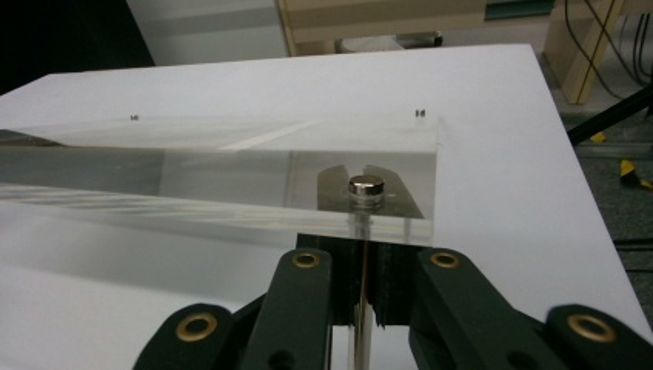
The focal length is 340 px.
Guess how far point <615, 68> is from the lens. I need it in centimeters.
136.9
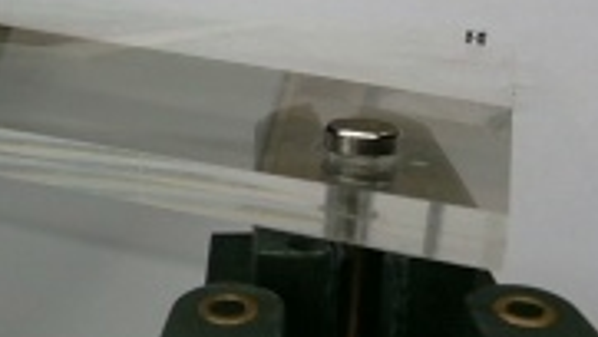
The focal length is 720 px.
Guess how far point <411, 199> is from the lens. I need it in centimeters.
8.0
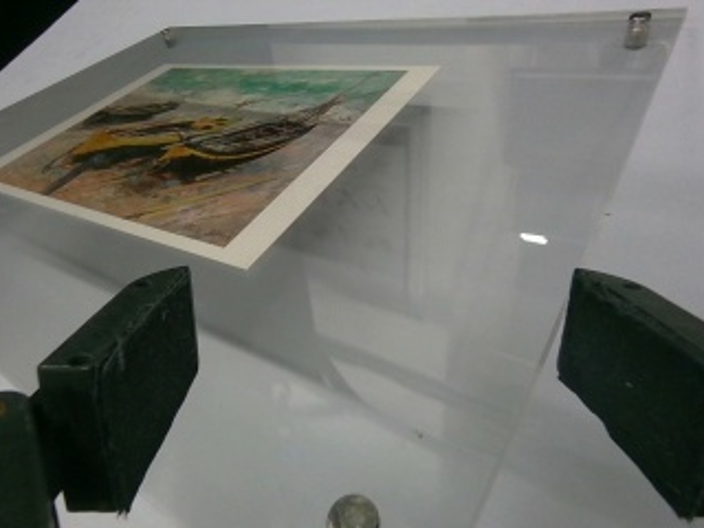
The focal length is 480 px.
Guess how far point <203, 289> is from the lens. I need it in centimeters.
20.2
